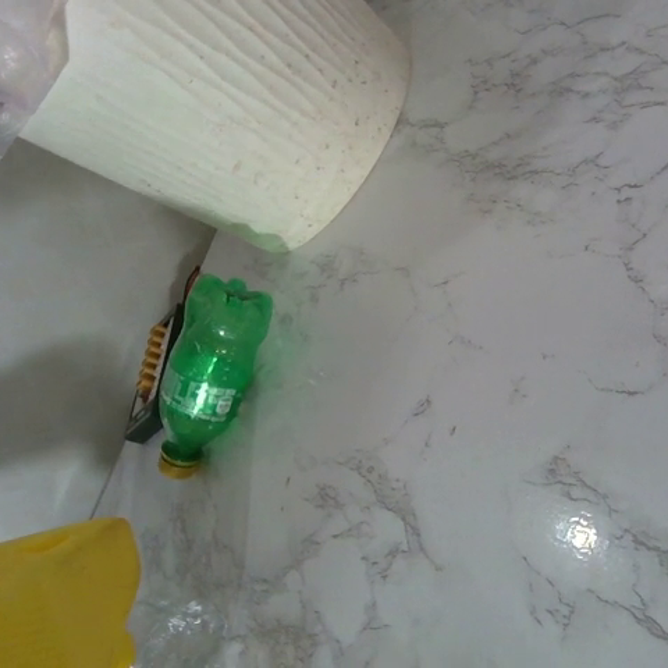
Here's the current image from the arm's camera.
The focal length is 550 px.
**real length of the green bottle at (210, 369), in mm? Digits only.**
161

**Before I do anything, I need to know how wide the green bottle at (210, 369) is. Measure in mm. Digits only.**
58

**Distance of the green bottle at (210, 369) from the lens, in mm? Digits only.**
391

